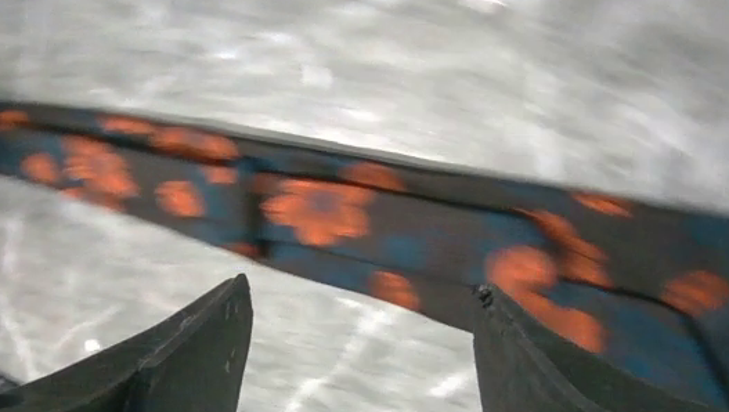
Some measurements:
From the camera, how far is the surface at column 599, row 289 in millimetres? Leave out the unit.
223

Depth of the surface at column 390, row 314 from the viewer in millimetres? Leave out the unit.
276

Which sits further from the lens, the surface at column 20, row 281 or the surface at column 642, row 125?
surface at column 20, row 281

